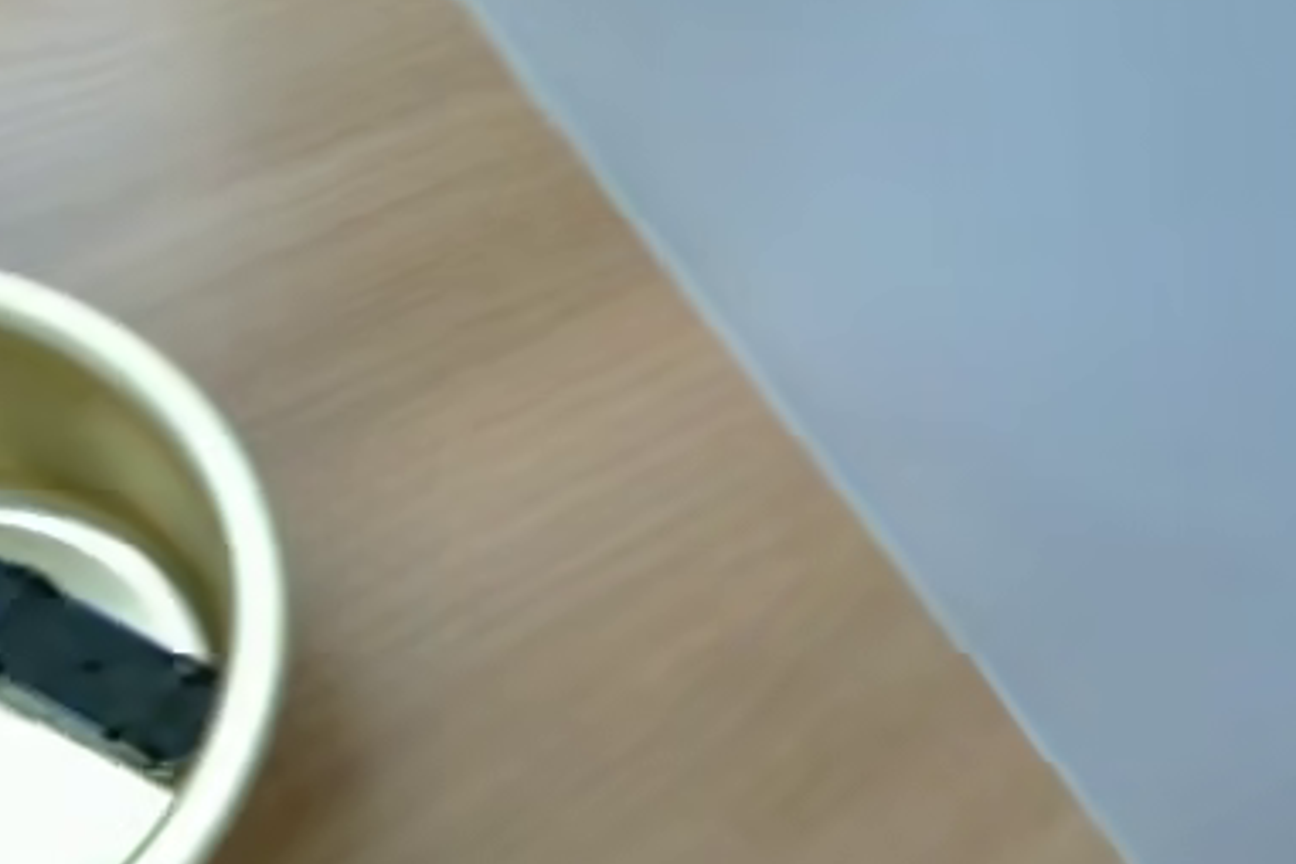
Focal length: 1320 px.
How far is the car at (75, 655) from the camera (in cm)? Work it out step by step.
True span ~ 2.8 cm
Edges: (40, 724), (100, 609)
Span in the image = sqrt((100 - 40)**2 + (724 - 609)**2) = 130 px
Depth = focal length * true span / span in the image = 1320 * 2.8 / 130 = 28.4 cm
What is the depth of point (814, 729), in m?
0.345
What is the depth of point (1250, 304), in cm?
21.7
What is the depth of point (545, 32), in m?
0.376
